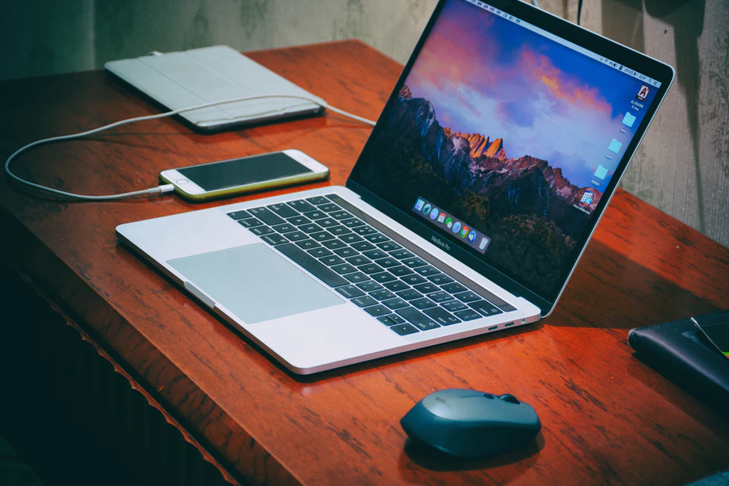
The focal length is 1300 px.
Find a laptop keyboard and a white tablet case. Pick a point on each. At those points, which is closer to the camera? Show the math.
Laptop keyboard: at (365, 264), depth ≈ 94.0 cm
White tablet case: at (214, 86), depth ≈ 120.5 cm
Compare the depths: 94.0 < 120.5
Closer: laptop keyboard
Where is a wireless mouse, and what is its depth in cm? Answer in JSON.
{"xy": [471, 422], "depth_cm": 76.5}
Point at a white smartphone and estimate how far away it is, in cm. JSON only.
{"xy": [244, 174], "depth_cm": 105.5}
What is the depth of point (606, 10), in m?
1.15
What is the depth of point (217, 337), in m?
0.86
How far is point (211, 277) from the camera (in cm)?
90.2
